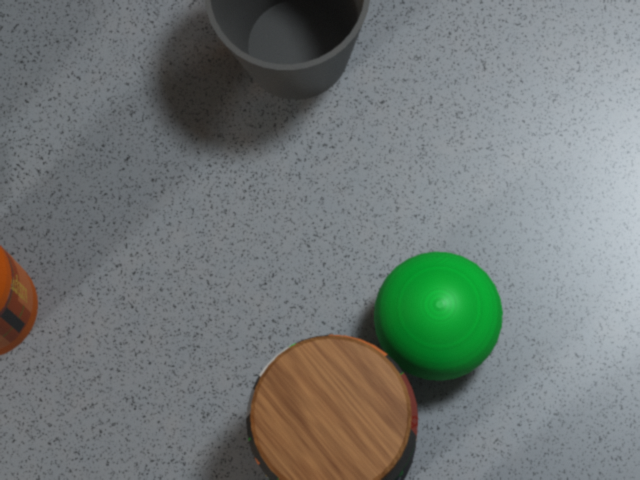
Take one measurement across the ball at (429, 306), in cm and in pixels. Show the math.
True span ≈ 6.5 cm
Edge pixels: (393, 270), (483, 360)
Span in the image = √((483 − 393)² + (360 − 270)²) = 127 px
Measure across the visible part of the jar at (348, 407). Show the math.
True span ≈ 8.3 cm
Edge pixels: (247, 407), (416, 407)
Span in the image = 416 − 247 = 169 px
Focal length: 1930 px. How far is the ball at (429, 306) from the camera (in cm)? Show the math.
Distance = focal length × true span ÷ span in the image = 1930 × 6.5 ÷ 127 = 98.8 cm
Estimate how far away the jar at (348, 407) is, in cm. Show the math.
Distance = focal length × true span ÷ span in the image = 1930 × 8.3 ÷ 169 = 94.8 cm
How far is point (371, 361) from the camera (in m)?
0.93
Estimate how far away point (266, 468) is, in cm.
93.6
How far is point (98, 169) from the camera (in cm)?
105.9
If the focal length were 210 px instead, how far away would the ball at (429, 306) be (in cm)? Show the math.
Distance = focal length × true span ÷ span in the image = 210 × 6.5 ÷ 127 = 10.7 cm
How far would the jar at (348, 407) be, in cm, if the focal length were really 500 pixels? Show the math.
Distance = focal length × true span ÷ span in the image = 500 × 8.3 ÷ 169 = 24.6 cm
